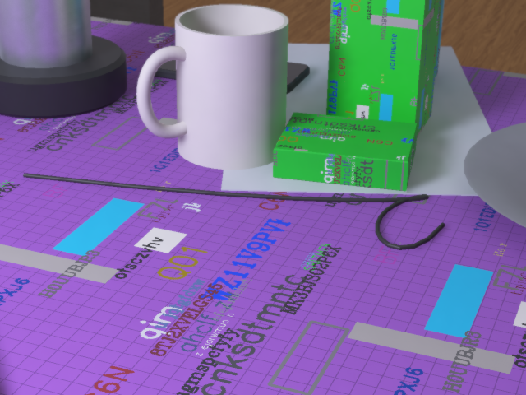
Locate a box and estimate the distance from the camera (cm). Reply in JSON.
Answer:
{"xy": [346, 151], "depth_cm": 75.8}

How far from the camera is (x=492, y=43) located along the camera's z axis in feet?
12.159

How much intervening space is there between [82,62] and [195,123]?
0.541ft

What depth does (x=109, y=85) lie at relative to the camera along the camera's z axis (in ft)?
2.912

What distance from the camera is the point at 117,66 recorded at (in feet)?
2.933

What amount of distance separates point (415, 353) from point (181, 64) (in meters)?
0.302

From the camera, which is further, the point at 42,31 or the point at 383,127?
the point at 42,31

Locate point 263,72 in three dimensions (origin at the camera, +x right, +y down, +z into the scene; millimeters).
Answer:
(0, -89, 758)

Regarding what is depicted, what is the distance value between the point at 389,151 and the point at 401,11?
11.0 centimetres

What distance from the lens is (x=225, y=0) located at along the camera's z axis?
13.629ft

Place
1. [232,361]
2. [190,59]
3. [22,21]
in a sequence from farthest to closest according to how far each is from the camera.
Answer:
1. [22,21]
2. [190,59]
3. [232,361]

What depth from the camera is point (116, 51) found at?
3.019ft

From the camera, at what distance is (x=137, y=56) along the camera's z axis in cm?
102.0

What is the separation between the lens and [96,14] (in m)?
2.770

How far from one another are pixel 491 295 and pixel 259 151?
0.740ft

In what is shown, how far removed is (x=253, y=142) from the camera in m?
0.778

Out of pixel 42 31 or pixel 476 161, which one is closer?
pixel 476 161

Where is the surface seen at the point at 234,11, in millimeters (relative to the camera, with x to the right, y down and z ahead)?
(-22, -141, 813)
